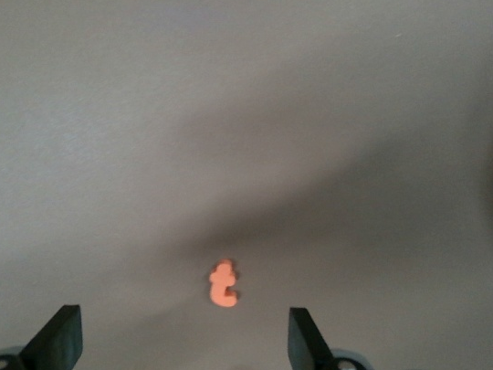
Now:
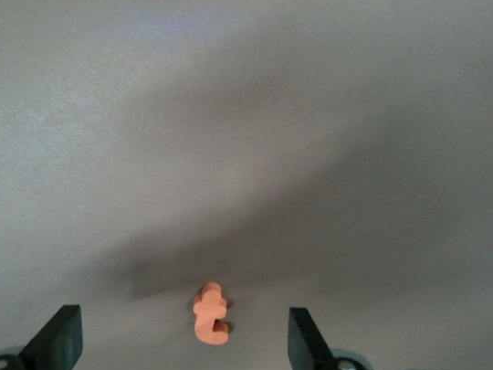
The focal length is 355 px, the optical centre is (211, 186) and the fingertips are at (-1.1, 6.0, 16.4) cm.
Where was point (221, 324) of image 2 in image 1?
[231, 291]
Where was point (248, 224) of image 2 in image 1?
[256, 214]
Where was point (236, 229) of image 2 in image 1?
[246, 218]
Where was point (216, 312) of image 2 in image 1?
[228, 282]
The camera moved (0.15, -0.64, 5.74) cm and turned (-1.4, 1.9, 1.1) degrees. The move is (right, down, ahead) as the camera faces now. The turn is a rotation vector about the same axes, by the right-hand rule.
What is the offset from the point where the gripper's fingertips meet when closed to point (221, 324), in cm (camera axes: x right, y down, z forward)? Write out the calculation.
Same point in image 1: (231, 291)
Lens distortion: small
With the camera's turn undone = (231, 291) rotated by (1.4, -1.9, -1.1) degrees = (221, 281)
Parallax in y = 281 - 324 = -43 px
Pixels from centre = 281 - 186 = 95 px
Depth = (focal length * move down - pixels from centre * move ahead) / parallax = (355 * (-0.64) - 95 * 5.74) / (-43) = (-227.2 - 545.3) / (-43) = -772.5 / (-43) = 18.0 cm
Right of the camera = (x - centre x) * depth / focal length = (221 - 211) * 18.0 / 355 = 0.5 cm
Down from the camera = (y - centre y) * depth / focal length = (324 - 186) * 18.0 / 355 = 7.0 cm
From the fingertips = (right, down, depth) - fingertips = (0.5, 7.0, 18.0) - (-1.1, 6.0, 16.4) = (1.6, 1.0, 1.6) cm
Would the fingertips close on that exact spot? maybe
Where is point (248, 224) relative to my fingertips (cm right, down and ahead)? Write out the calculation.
Same point in image 1: (256, 214)
Lens distortion: small
With the camera's turn undone = (256, 214) rotated by (1.4, -1.9, -1.1) degrees = (244, 204)
Parallax in y = 204 - 224 = -20 px
Pixels from centre = 204 - 186 = 18 px
Depth = (focal length * move down - pixels from centre * move ahead) / parallax = (355 * (-0.64) - 18 * 5.74) / (-20) = (-227.2 - 103.32) / (-20) = -330.52 / (-20) = 16.5 cm
Right of the camera = (x - centre x) * depth / focal length = (248 - 211) * 16.5 / 355 = 1.7 cm
Down from the camera = (y - centre y) * depth / focal length = (224 - 186) * 16.5 / 355 = 1.8 cm
From the fingertips = (right, down, depth) - fingertips = (1.7, 1.8, 16.5) - (-1.1, 6.0, 16.4) = (2.8, -4.2, 0.1) cm
Would the fingertips close on that exact spot? no
